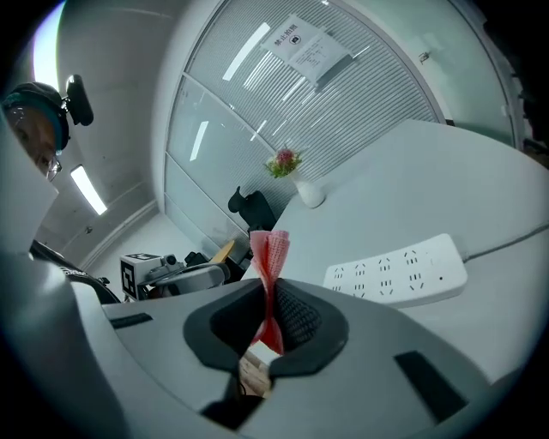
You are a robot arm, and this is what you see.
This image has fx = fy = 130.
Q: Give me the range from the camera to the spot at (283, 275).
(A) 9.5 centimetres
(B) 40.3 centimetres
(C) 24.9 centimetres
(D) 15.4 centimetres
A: (B) 40.3 centimetres
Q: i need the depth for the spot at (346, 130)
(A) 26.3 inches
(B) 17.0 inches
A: (A) 26.3 inches
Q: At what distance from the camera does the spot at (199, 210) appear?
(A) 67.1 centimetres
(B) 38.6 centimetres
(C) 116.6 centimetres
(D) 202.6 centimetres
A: (D) 202.6 centimetres
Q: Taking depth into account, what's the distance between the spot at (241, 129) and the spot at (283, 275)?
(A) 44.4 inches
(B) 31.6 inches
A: (A) 44.4 inches
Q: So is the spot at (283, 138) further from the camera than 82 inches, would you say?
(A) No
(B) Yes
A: (A) No
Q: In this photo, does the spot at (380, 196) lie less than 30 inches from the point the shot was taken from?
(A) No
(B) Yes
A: (B) Yes
